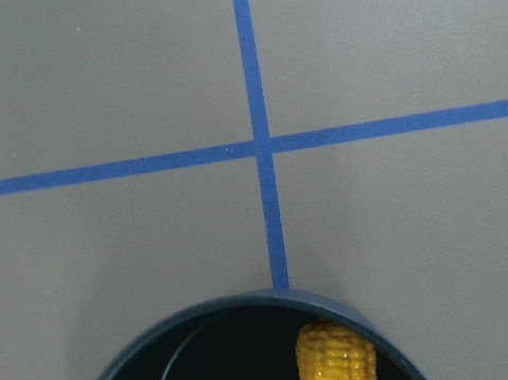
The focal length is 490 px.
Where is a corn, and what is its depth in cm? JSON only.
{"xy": [336, 358], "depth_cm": 24.9}
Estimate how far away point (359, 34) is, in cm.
30.1
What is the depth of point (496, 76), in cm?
28.9
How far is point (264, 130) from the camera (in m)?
0.30
